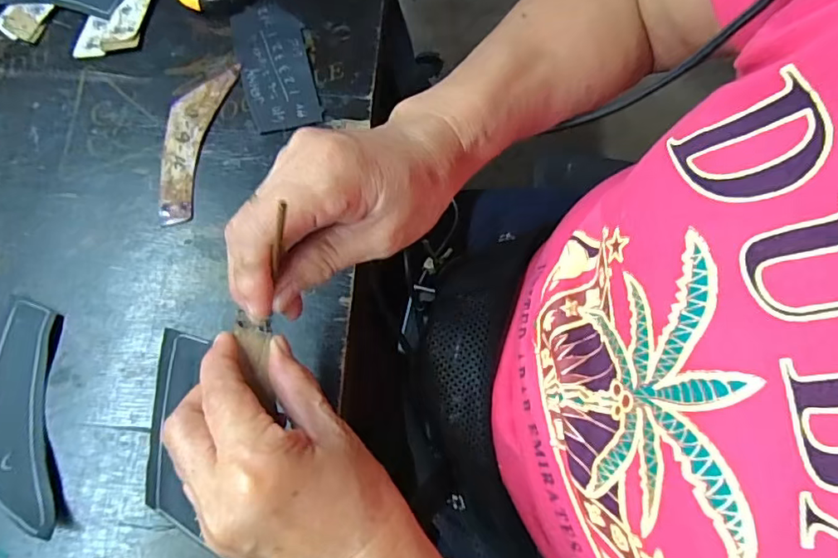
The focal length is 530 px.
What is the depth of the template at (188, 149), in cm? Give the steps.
Endpoints: (227, 66), (174, 225)
Real size ~ 11.7 cm
Size in pixels = sqrt((227 - 174)**2 + (225 - 66)**2) = 168 px
Depth = focal length * real size / size in pixels = 530 * 11.7 / 168 = 36.9 cm
